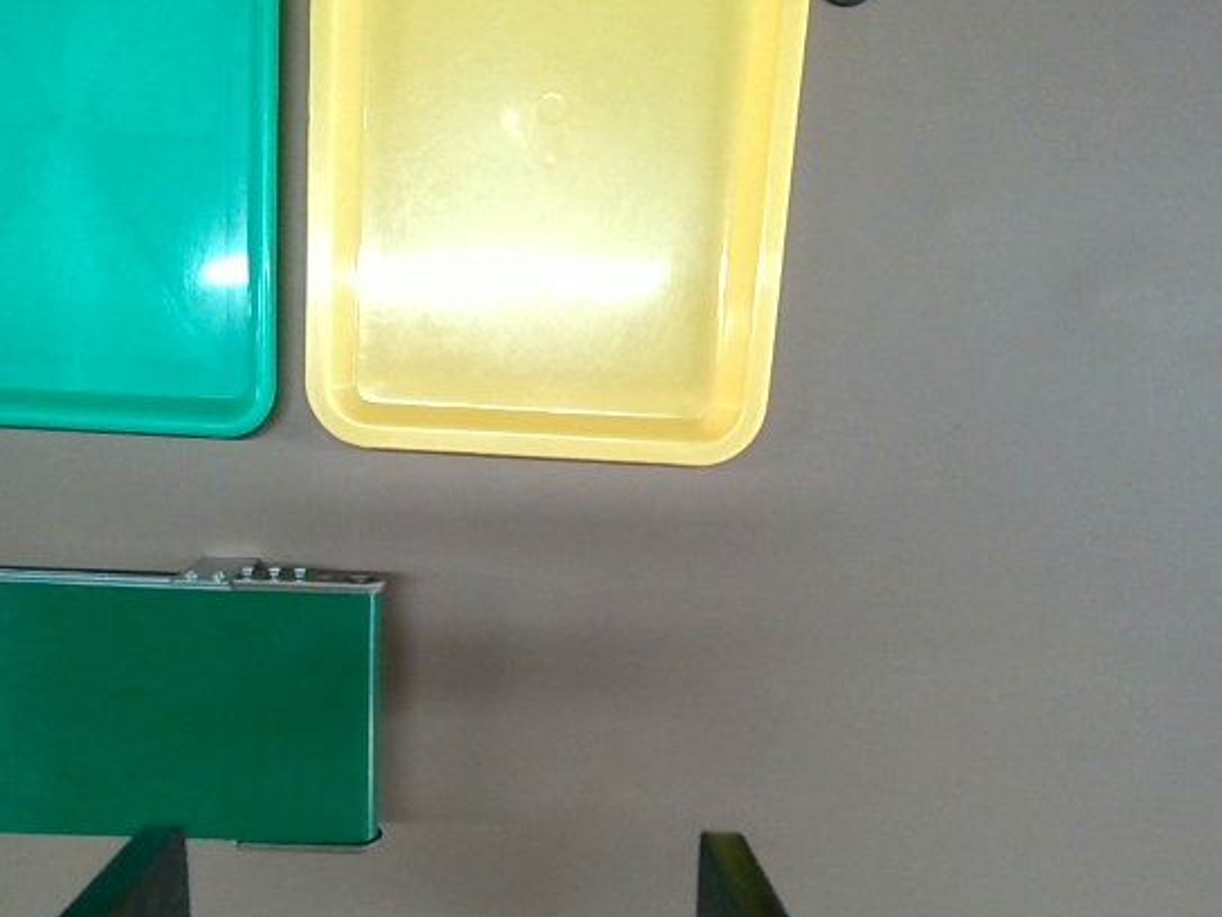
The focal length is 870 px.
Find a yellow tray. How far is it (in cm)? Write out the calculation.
Position in the image: (551, 171)
Edge pixels: (308, 219), (782, 230)
Apparent size = √((782 - 308)² + (230 - 219)²) = 474 px
True size ≈ 26.5 cm
Depth = focal length × true size / apparent size = 870 × 26.5 / 474 = 48.6 cm
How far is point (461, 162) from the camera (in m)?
0.498
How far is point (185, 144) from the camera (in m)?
0.494
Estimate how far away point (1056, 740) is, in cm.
57.1
